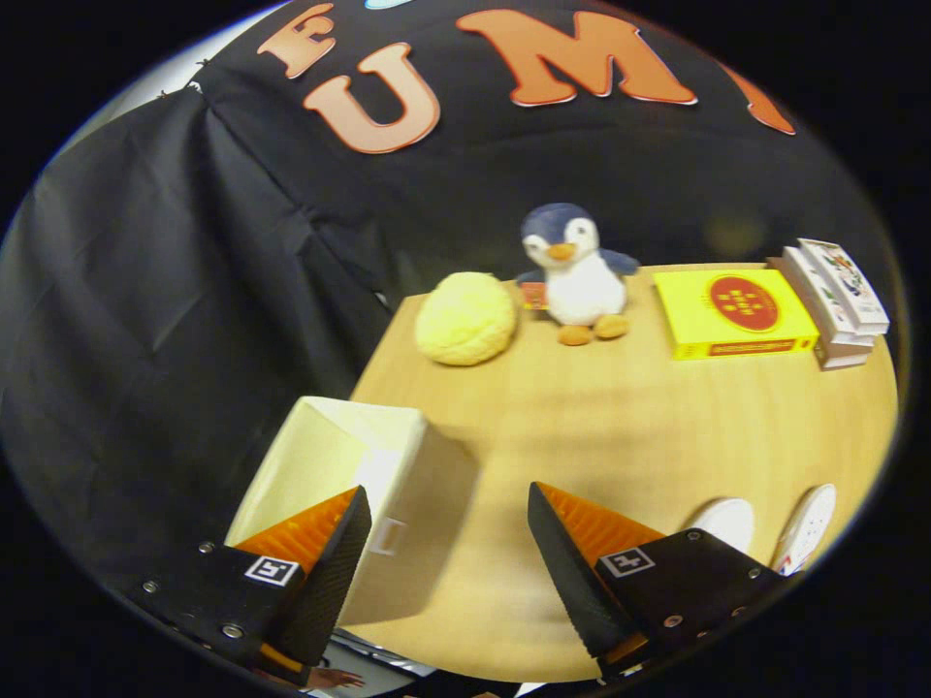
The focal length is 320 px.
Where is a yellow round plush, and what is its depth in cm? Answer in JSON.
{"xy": [465, 321], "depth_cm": 43.7}
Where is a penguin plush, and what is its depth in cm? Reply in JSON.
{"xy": [581, 269], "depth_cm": 37.8}
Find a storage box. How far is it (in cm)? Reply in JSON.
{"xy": [348, 444], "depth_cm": 43.3}
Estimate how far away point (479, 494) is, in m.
0.359
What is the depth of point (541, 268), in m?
0.437
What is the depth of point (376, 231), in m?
0.829
